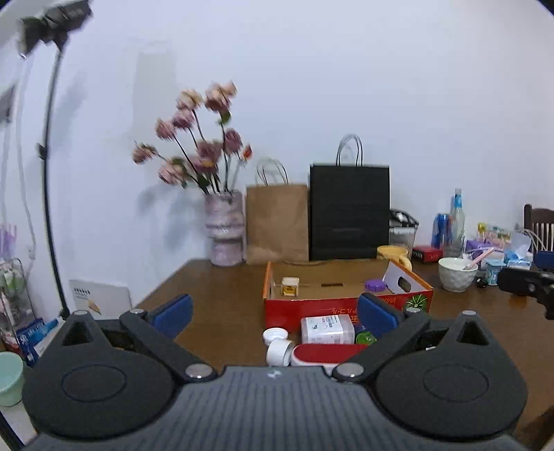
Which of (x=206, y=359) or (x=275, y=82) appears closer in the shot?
(x=206, y=359)

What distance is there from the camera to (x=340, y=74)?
79.7 cm

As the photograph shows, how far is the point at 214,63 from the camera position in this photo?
81.3 centimetres

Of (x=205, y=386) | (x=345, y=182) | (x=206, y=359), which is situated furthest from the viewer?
(x=345, y=182)

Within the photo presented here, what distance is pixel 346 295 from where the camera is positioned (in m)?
0.596

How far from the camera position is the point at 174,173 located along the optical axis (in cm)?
68.6

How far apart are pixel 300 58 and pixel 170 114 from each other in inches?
20.98

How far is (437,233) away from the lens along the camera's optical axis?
84.9 cm

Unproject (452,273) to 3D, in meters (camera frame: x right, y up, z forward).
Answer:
(0.445, -0.104, 0.536)

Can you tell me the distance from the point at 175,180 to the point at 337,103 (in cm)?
60.8

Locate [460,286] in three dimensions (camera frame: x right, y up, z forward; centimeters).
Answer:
(47.5, -14.1, 53.1)

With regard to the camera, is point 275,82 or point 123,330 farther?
point 275,82

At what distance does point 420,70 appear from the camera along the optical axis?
76.4cm

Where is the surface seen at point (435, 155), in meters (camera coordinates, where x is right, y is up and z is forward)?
(0.612, 0.295, 0.827)

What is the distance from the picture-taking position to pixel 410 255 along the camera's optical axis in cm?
80.7

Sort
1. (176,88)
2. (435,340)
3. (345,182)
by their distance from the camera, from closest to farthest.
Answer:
1. (435,340)
2. (345,182)
3. (176,88)

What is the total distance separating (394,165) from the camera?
849mm

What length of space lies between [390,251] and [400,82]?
649 mm

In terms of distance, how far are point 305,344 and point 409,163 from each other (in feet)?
2.560

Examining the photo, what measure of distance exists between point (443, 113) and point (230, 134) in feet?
2.692

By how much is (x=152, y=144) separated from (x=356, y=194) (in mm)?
773

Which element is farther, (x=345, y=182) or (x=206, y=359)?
(x=345, y=182)

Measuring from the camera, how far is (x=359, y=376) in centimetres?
5.7
